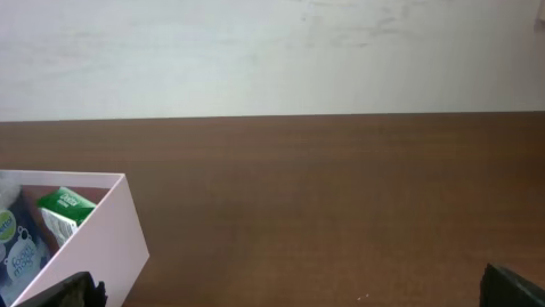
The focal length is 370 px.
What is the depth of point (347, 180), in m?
0.448
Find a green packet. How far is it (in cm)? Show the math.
Position in the image: (66, 208)
Endpoints: (47, 226), (76, 193)
Size in pixels = sqrt((76 - 47)^2 + (226 - 193)^2) = 44 px
True size ≈ 3.2 cm
Distance = focal length * true size / size in pixels = 370 * 3.2 / 44 = 26.9 cm
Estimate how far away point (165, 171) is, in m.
0.488
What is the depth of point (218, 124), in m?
0.609
